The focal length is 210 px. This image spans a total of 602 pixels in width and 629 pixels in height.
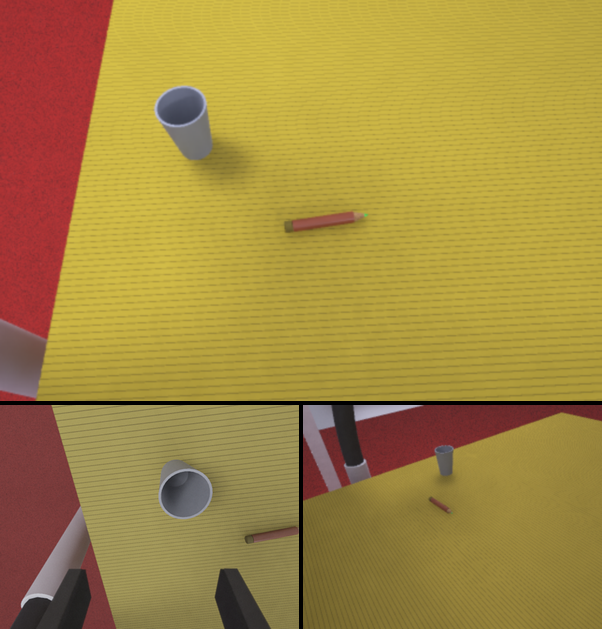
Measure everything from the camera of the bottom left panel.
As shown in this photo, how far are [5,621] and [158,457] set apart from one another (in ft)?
6.746

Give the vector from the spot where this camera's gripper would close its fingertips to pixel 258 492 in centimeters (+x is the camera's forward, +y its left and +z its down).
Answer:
(25.9, -18.9, -7.8)

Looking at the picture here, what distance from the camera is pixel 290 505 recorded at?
0.386 meters

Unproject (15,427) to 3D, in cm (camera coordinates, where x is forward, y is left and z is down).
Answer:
(106.6, 67.1, -45.1)

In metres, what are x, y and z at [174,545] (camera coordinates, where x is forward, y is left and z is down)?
(0.420, -0.050, 0.057)

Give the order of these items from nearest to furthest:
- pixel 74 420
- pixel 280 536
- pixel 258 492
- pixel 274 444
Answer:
pixel 74 420 → pixel 274 444 → pixel 258 492 → pixel 280 536

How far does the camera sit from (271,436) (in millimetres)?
329

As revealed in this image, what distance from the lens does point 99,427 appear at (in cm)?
31.6

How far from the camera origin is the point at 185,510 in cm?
29.6

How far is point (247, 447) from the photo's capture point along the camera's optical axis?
0.336 metres

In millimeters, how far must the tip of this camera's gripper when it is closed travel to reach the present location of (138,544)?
305

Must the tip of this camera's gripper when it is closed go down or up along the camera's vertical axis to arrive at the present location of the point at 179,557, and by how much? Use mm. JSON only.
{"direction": "down", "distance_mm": 47}

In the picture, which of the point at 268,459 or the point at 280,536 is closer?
the point at 268,459

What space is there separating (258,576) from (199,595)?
0.134m

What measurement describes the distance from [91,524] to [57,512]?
1011mm

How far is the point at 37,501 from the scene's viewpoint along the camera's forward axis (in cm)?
125.5

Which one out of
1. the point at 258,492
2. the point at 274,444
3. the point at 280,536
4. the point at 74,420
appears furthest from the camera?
the point at 280,536

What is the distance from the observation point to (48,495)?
4.070 feet

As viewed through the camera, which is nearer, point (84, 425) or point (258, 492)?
point (84, 425)

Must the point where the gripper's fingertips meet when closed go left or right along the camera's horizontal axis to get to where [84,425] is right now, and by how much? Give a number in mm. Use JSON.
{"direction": "left", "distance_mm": 97}

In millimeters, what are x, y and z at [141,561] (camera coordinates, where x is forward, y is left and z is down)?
(437, 16, 93)

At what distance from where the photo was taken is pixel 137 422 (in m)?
0.314

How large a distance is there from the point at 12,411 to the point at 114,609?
1.075 meters

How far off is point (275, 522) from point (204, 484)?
21.1 centimetres

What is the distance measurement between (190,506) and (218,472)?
98 millimetres

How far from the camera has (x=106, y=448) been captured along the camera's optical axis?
1.084 ft

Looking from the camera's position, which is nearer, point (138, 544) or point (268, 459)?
point (268, 459)
